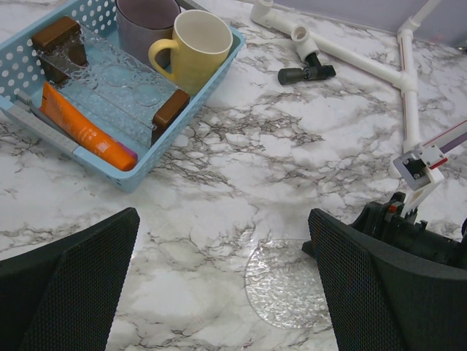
**Question:** Answer true or false: the yellow ceramic mug is to the left of the orange toothpaste tube. Return JSON.
**Answer:** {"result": "false"}

**Question:** In Hebrew reading order, which of the yellow ceramic mug or the orange toothpaste tube would be read first? Return JSON.
**Answer:** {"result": "the yellow ceramic mug"}

**Question:** Does the right half of the photo contain more or less of the blue basket at (x=22, y=72) than the left half? Return JSON.
**Answer:** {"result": "less"}

**Question:** To get farther from the mauve plastic cup, which way should the gripper slide sideways in the camera's view, right or left? Return JSON.
**Answer:** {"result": "right"}

**Question:** To approach the mauve plastic cup from its side facing away from the gripper, should you come in from the left or right, in the camera's view? Return JSON.
**Answer:** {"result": "left"}

